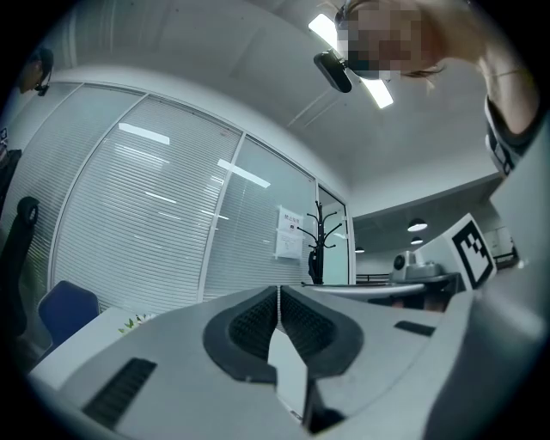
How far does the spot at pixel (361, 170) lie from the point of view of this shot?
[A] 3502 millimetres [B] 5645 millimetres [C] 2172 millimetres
C

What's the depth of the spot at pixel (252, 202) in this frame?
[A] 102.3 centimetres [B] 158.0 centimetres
A

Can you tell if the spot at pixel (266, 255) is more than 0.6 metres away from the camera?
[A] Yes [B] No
A

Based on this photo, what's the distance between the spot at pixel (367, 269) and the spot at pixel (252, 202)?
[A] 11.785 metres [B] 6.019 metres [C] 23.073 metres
B

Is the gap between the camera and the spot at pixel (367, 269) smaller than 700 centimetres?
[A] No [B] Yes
B

